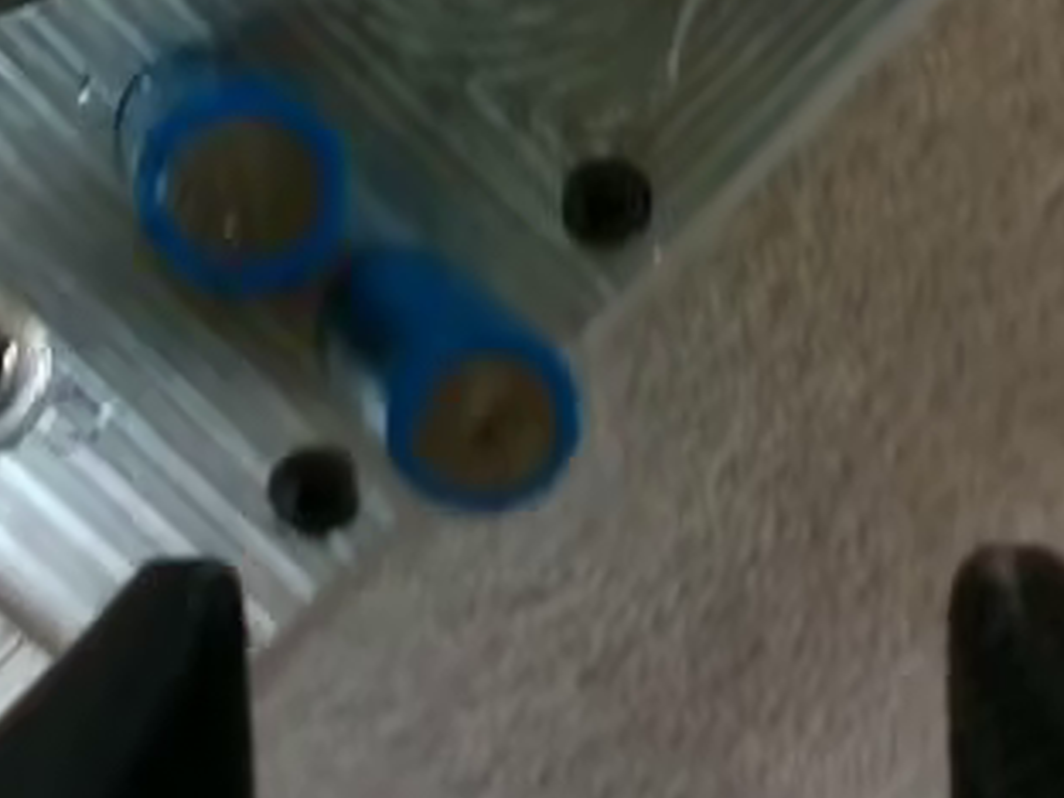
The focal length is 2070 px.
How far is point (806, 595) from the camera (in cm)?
30.5
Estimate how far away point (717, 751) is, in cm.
30.4
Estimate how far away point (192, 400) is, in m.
0.22
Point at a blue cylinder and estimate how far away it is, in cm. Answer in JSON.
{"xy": [472, 400], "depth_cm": 18.3}
